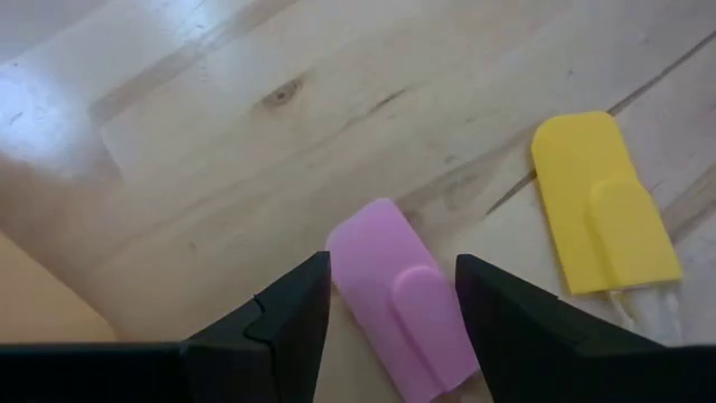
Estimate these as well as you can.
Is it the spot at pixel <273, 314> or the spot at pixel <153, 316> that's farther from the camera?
The spot at pixel <153, 316>
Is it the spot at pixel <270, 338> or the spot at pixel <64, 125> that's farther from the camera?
The spot at pixel <64, 125>
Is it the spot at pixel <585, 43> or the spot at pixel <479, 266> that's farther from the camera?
The spot at pixel <585, 43>
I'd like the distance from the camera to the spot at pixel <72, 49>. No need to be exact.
0.15 m
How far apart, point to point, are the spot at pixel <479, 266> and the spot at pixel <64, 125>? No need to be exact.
0.16 m
